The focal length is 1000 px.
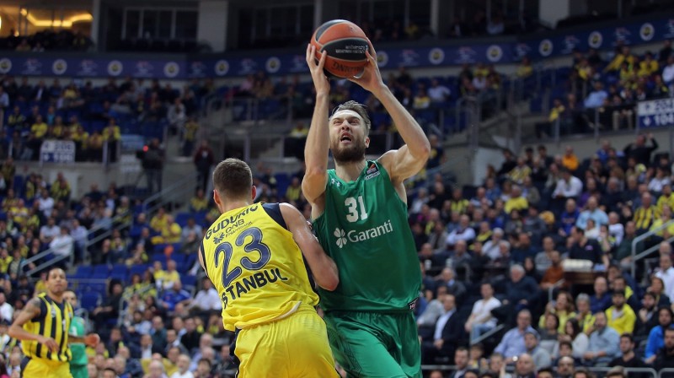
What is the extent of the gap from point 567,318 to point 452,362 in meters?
1.91

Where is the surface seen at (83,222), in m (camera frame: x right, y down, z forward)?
(-6.64, 0.87, 26.30)

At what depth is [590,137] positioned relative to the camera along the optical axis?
23.9m

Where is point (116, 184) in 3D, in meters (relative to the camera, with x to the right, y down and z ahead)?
(-6.46, -0.14, 29.41)

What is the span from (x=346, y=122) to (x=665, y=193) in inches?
490

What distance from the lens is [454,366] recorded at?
1460 centimetres

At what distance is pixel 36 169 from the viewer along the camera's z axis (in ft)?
98.8

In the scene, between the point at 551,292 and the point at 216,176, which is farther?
the point at 551,292

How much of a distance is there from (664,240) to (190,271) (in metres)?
10.5

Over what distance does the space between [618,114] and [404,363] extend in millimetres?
17930

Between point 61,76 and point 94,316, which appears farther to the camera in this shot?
point 61,76

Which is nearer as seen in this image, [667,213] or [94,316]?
[667,213]

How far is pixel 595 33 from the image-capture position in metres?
27.5

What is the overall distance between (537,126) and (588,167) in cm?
484

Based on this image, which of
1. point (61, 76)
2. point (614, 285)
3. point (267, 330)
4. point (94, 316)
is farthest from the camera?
point (61, 76)

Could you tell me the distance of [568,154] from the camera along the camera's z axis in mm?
21469

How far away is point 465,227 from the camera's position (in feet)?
63.0

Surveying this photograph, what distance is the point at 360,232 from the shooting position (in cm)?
638

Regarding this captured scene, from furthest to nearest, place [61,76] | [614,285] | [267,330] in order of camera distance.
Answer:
[61,76] > [614,285] > [267,330]

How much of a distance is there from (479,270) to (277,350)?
40.0ft

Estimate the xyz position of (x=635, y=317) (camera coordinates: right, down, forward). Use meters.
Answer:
(4.19, 1.80, 14.05)

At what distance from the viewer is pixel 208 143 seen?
1131 inches

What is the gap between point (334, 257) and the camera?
643cm
